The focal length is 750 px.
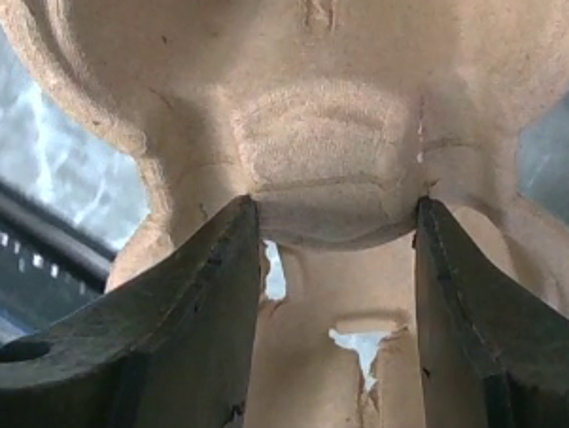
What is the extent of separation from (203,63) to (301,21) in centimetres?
2.0

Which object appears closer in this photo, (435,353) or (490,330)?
(490,330)

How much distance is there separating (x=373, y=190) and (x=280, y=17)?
38mm

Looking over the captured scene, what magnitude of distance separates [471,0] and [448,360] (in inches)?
2.93

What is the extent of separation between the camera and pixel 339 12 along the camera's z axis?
0.139m

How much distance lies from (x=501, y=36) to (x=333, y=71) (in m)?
0.031

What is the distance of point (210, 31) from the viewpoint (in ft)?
0.472

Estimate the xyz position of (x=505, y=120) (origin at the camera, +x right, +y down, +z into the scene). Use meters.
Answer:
(0.039, -0.016, 0.127)

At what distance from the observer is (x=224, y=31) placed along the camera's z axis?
0.473 ft

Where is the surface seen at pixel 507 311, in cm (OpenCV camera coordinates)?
(2.6, 1.1, 8.8)

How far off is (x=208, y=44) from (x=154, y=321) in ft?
0.231

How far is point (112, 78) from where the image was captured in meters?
0.131

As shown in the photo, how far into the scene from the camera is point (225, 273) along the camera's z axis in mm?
110

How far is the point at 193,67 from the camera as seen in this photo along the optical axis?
14.1 centimetres

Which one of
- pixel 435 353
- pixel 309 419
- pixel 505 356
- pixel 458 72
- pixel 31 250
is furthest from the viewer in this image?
pixel 31 250

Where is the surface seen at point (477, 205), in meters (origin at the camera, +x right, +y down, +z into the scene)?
(0.036, -0.002, 0.139)

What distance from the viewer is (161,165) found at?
0.457 ft

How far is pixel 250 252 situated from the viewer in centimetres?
13.0

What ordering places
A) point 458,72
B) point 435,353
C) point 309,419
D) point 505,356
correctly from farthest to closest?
point 309,419 > point 458,72 > point 435,353 > point 505,356

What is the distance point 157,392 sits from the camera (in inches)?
3.13

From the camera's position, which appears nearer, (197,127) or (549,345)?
(549,345)

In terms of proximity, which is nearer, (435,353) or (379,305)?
(435,353)

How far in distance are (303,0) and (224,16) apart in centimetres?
1.6
